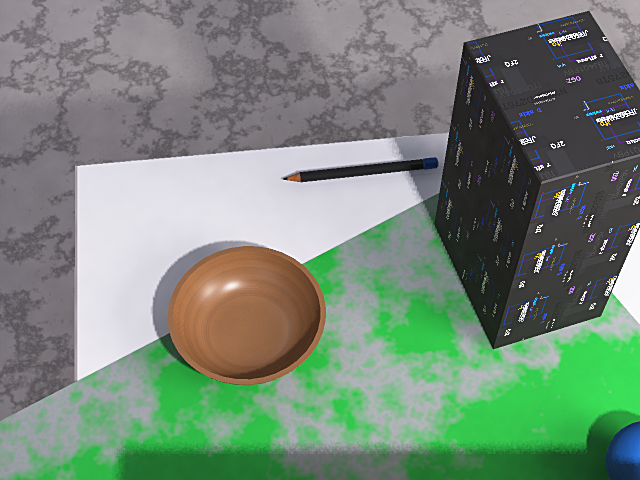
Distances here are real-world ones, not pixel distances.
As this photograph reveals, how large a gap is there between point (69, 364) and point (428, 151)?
766 mm

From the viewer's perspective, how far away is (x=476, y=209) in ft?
1.97

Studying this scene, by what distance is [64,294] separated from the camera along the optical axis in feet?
4.62

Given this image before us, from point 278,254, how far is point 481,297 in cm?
11.7

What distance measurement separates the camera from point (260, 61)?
5.311 feet

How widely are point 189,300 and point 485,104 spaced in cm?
20.6

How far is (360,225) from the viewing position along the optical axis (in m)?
0.69

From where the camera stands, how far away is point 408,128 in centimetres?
155.4

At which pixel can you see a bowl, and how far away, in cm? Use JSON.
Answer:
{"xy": [246, 315], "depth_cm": 64.7}

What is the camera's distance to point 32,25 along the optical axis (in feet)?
5.43

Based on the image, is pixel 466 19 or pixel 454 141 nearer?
pixel 454 141

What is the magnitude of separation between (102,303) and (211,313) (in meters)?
0.07

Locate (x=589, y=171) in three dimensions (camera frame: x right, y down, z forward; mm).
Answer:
(121, -31, 510)

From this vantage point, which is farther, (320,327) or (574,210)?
(320,327)

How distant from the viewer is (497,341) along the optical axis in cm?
63.2

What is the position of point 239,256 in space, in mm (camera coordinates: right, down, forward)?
(-46, 9, 648)

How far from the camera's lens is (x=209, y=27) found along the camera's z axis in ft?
5.43
